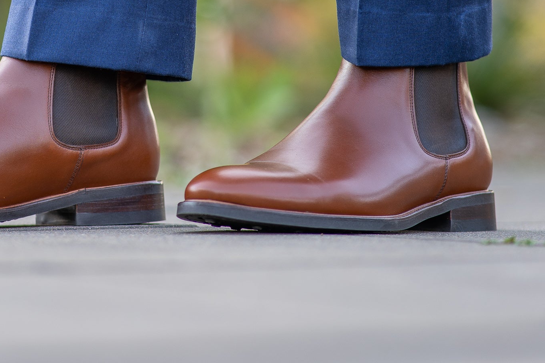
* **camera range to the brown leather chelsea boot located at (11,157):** 4.7 feet
